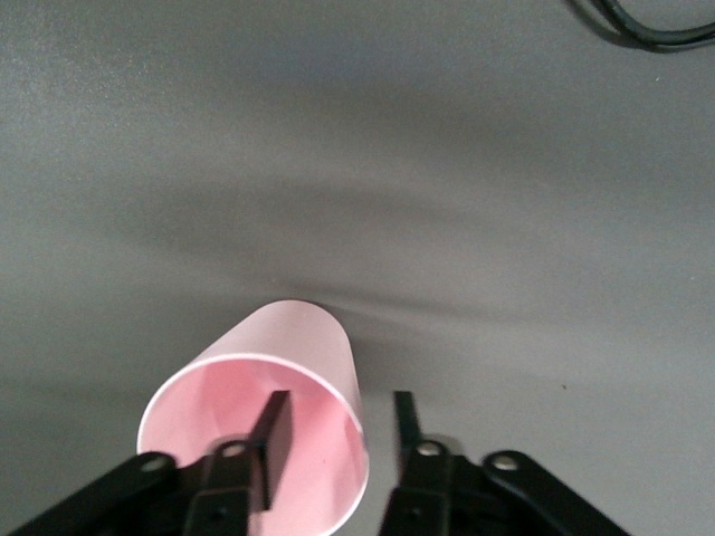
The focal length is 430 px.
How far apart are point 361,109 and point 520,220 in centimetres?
9.2

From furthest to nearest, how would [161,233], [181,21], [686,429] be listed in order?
[686,429] > [161,233] > [181,21]

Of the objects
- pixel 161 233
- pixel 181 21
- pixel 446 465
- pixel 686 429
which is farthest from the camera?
pixel 686 429

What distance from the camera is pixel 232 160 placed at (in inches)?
7.94

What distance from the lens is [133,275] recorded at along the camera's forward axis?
215mm

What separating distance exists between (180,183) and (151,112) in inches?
1.34

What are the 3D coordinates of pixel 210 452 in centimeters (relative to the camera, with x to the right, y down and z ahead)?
(-4.2, 5.1, 12.0)

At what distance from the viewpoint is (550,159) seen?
7.92 inches

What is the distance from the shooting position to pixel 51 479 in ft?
0.80

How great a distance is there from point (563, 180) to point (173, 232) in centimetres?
18.9

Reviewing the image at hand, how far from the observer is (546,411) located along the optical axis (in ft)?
0.76

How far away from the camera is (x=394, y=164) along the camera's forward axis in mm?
202

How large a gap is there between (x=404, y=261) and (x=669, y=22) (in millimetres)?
157

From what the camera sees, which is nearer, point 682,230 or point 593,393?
point 682,230

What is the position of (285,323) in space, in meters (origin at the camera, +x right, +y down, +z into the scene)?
(-0.030, 0.021, 0.170)

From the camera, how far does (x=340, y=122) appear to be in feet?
0.65

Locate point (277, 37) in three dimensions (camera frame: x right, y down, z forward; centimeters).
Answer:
(-3.7, -10.3, 19.0)

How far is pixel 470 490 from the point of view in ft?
0.35

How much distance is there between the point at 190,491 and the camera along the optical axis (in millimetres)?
109

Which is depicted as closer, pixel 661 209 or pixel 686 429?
pixel 661 209

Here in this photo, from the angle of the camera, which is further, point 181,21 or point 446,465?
point 181,21

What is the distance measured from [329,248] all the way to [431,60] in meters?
0.10

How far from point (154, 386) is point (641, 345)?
0.26 meters
